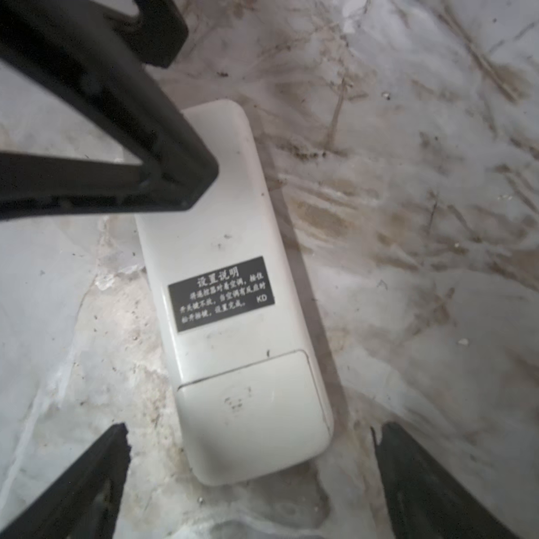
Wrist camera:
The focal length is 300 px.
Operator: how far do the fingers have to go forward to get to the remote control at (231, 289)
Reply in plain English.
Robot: The approach-axis offset between the TCP and the remote control at (231, 289) is 3.4 centimeters.
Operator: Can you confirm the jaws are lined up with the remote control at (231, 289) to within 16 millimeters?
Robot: No
